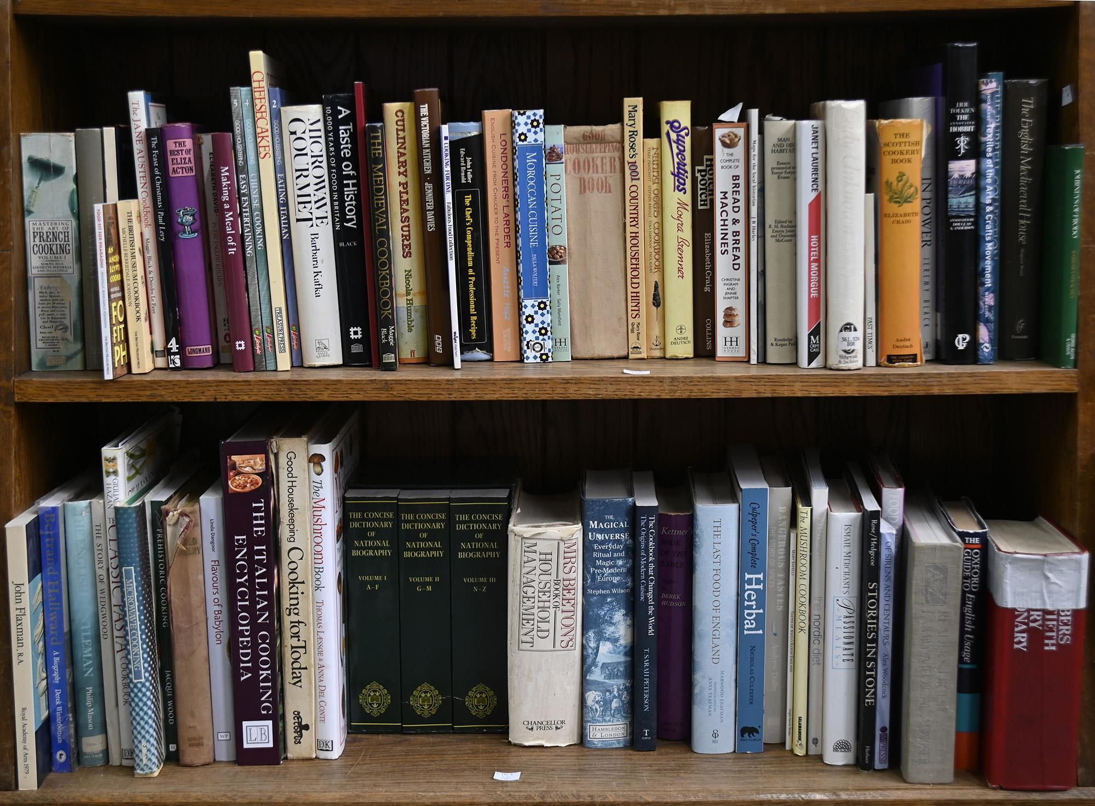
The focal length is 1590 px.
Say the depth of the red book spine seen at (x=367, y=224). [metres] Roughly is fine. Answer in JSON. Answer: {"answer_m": 1.4}
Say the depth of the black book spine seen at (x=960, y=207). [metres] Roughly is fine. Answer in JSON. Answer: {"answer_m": 1.4}
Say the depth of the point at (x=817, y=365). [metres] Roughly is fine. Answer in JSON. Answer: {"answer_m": 1.4}
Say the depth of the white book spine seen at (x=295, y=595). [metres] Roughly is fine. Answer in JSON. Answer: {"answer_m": 1.5}
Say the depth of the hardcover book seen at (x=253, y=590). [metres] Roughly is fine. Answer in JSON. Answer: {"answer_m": 1.5}
